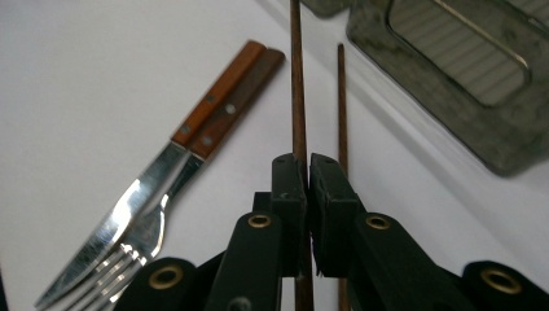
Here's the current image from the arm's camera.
how far is it point (183, 245) to point (521, 189)
[A] 10 centimetres
[B] 5 centimetres
[C] 3 centimetres
[D] 19 centimetres
D
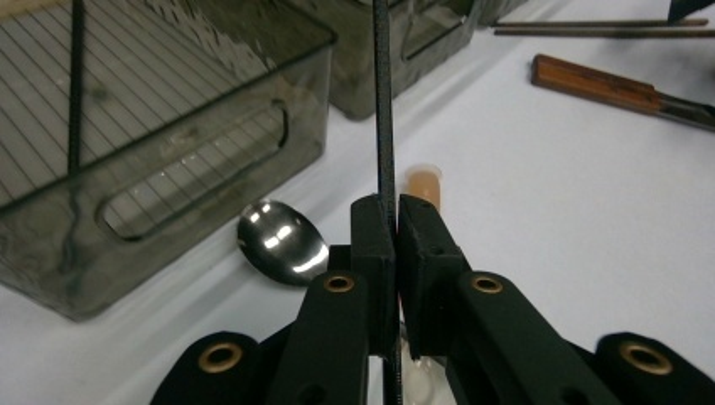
how far is it point (272, 145) to point (344, 380)
[A] 14 centimetres
[B] 8 centimetres
A
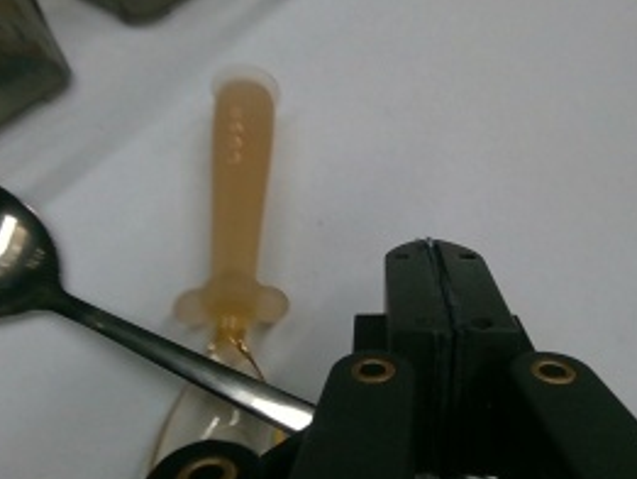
how far is it point (316, 186) to point (13, 389)
[A] 6 centimetres
[B] 3 centimetres
[C] 15 centimetres
[D] 9 centimetres
D
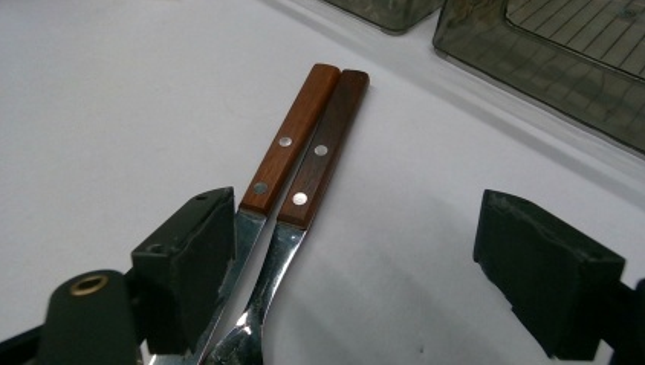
how far is it point (469, 75) to point (55, 40)
[A] 27 centimetres
[B] 19 centimetres
[C] 39 centimetres
A
